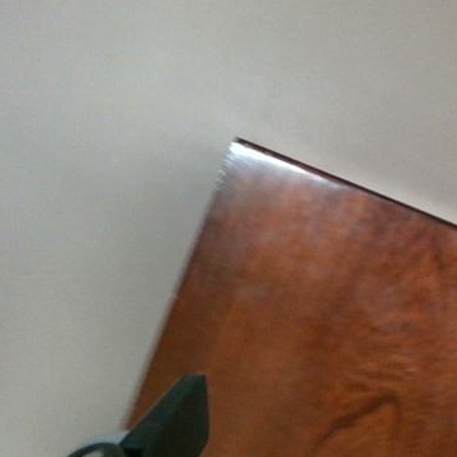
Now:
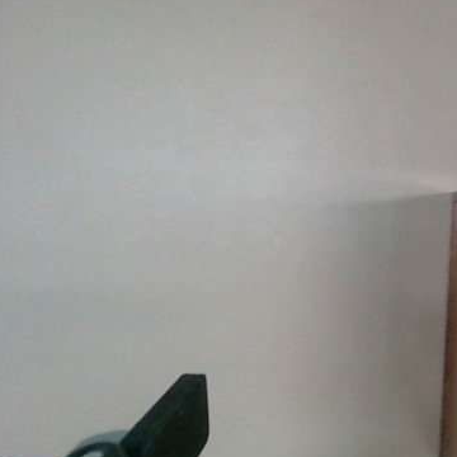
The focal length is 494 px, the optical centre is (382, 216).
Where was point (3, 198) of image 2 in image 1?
out of view
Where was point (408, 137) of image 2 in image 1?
[284, 94]
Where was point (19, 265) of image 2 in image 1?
out of view
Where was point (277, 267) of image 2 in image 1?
[103, 185]
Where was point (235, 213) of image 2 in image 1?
[81, 114]
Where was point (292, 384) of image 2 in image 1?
[75, 315]
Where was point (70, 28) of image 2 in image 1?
out of view
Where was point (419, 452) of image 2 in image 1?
hidden
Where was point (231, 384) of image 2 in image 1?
[13, 292]
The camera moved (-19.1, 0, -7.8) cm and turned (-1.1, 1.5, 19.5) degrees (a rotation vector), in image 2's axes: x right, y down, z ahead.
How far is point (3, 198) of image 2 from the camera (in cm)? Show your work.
Same point in image 1: out of view, so can't triangulate
Estimated depth: about 63.8 cm
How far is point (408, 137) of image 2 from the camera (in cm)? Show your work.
Same point in image 1: (284, 94)
Lens distortion: small
With the camera's turn undone = (284, 94) rotated by (1.1, -1.5, -19.5) degrees = (233, 126)
Parallax in x = 233 - 408 = -175 px
Pixels from centre = 233 - 382 = -149 px
Depth = (focal length * move right - pixels from centre * move ahead) / parallax = (494 * (-19.1) - (-149) * (-7.8)) / (-175) = (-9435.4 - 1162.2) / (-175) = -10597.6 / (-175) = 60.6 cm
